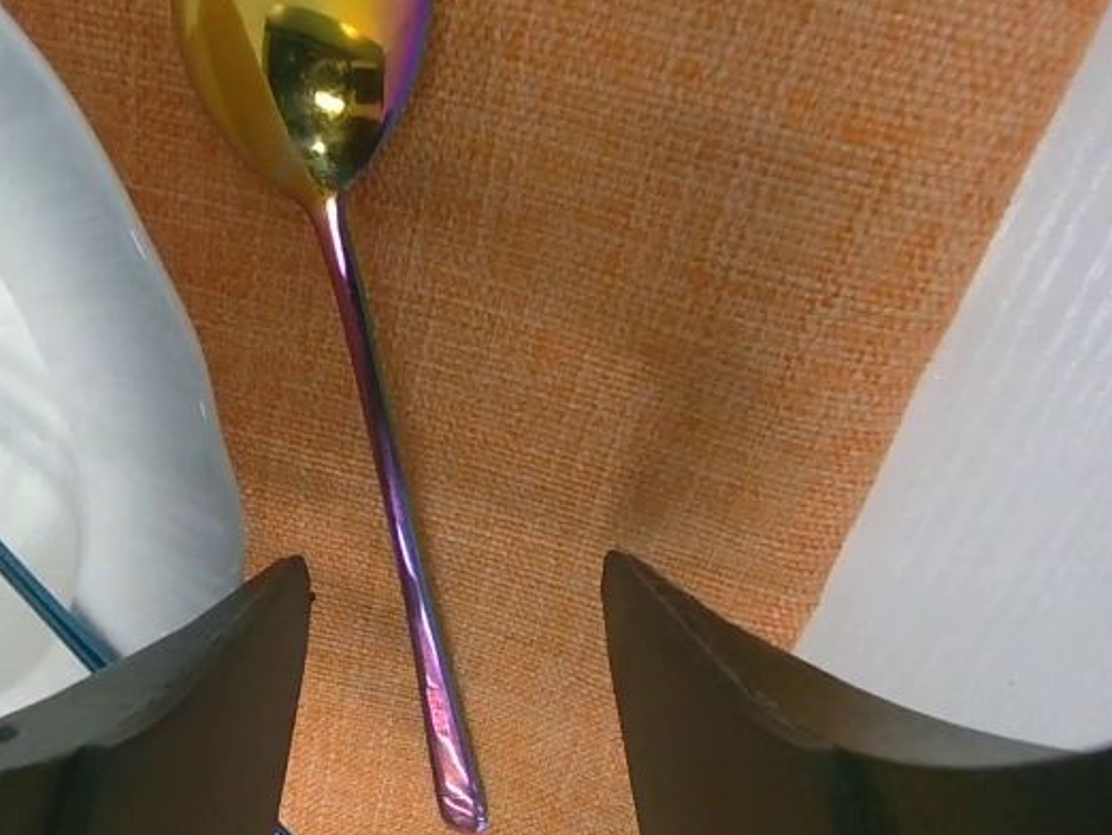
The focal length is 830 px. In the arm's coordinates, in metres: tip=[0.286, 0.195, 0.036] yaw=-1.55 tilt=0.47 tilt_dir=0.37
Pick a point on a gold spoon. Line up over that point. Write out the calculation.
Gold spoon: at (299, 45)
Going straight down, the gripper lands at: (467, 532)
Offset right in the image: about -0.023 m
Offset up in the image: about 0.086 m
Image right, in the arm's axes = (cos(yaw), sin(yaw)) = (cos(-1.55), sin(-1.55)) = (0.021, -1.000)
Image up, in the arm's axes = (-sin(yaw), cos(yaw)) = (1.000, 0.021)
Move = offset right * image right + offset up * image up = -0.023 * (0.021, -1.000) + 0.086 * (1.000, 0.021) = (0.086, 0.025) m
Target = tip + move = (0.286, 0.195) + (0.086, 0.025) = (0.372, 0.220) m
Distance to move = sqrt(0.086^2 + 0.025^2) = 0.090 m
Lined up already (within 0.02 m)? 0.090 >= 0.02, so no
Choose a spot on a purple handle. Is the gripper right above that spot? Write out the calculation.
Purple handle: at (461, 795)
Going straight down, the gripper lands at: (467, 532)
Offset right in the image: about -0.002 m
Offset up in the image: about -0.070 m
Image right, in the arm's axes = (cos(yaw), sin(yaw)) = (cos(-1.55), sin(-1.55)) = (0.021, -1.000)
Image up, in the arm's axes = (-sin(yaw), cos(yaw)) = (1.000, 0.021)
Move = offset right * image right + offset up * image up = -0.002 * (0.021, -1.000) + (-0.070) * (1.000, 0.021) = (-0.070, 0.001) m
Target = tip + move = (0.286, 0.195) + (-0.070, 0.001) = (0.216, 0.196) m
Distance to move = sqrt((-0.070)^2 + 0.001^2) = 0.070 m
Lined up (within 0.02 m)? 0.070 >= 0.02, so no
